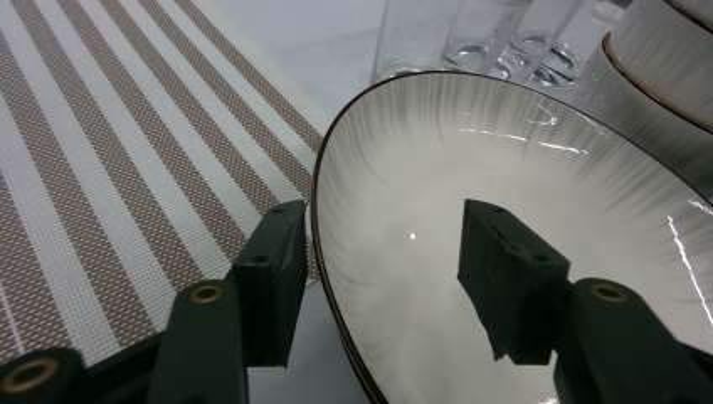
[request] depth of point (651,103)
(a) 64.6 inches
(b) 6.9 inches
(c) 14.6 inches
(d) 30.7 inches
[reply] b
[request] Depth reading at point (707,292)?
(a) 15.0 inches
(b) 5.7 inches
(c) 24.2 inches
(d) 9.3 inches
[reply] b
[request] i need the depth for point (434,359)
(a) 2.3 inches
(b) 8.6 inches
(c) 1.2 inches
(d) 4.4 inches
[reply] d
[request] I'd like to know the distance between point (132,79) and point (434,359).
(a) 15.8 inches
(b) 8.4 inches
[reply] b
